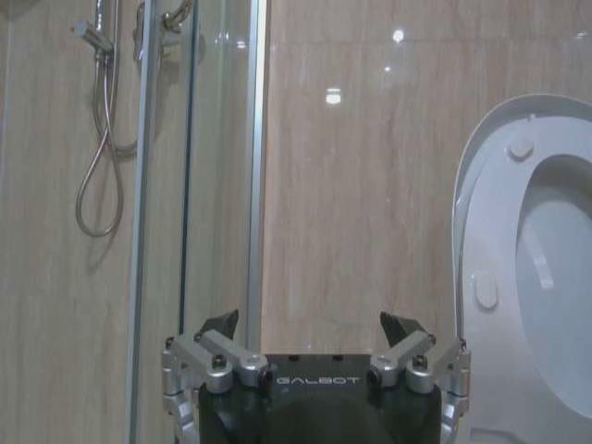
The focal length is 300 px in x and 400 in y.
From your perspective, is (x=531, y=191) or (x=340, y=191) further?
(x=340, y=191)

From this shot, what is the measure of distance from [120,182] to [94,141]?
13.2cm

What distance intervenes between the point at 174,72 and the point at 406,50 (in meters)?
0.640

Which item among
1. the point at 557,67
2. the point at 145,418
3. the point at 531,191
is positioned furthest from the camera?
the point at 557,67

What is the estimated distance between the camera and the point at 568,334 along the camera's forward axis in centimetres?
49.2

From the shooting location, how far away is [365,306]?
2.565ft

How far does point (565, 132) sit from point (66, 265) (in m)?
1.211

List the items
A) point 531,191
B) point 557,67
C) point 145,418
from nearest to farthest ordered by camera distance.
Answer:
point 145,418, point 531,191, point 557,67

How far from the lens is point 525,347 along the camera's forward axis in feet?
1.404

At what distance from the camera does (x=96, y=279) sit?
86.6 cm

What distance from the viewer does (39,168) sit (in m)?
0.911

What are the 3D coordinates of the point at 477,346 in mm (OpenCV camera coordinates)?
(261, 130, 430)

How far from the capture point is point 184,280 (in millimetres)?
436

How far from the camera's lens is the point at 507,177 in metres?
0.504

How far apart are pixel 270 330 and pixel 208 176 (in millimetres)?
381

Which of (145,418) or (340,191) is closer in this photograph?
(145,418)

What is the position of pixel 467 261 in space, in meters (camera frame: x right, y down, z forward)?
(0.271, 0.042, 0.474)

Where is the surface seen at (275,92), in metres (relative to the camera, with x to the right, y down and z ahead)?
(-0.063, -0.288, 0.867)

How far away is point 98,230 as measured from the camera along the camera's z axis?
878 mm

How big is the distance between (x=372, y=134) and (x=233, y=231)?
0.425m

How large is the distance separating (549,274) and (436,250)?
11.12 inches

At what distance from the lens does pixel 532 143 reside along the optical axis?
1.665ft

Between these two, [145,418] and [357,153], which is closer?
[145,418]
